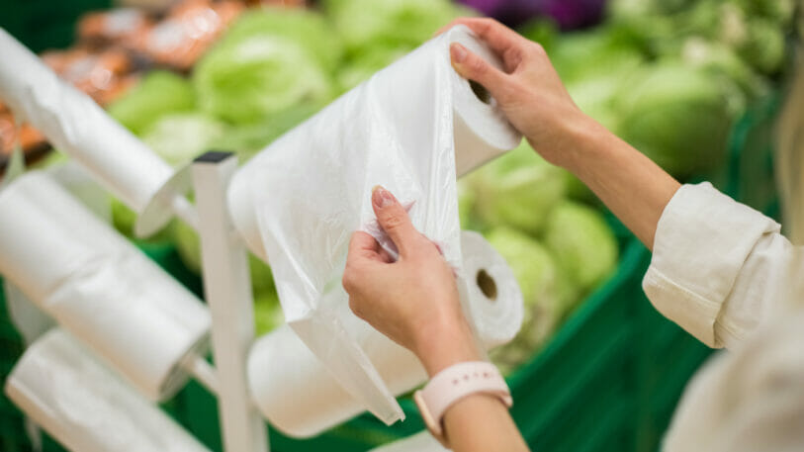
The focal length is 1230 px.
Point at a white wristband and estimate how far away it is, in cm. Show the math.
Pixel: (457, 391)
Endpoints: (419, 410), (498, 371)
Apparent span = √((498 - 419)² + (410 - 371)²) = 88 px
Real span ≈ 6.5 cm
Depth = focal length · real span / apparent span = 1230 · 6.5 / 88 = 90.9 cm
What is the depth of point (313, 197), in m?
1.07
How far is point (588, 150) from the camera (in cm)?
114.4
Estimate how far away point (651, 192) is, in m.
1.12
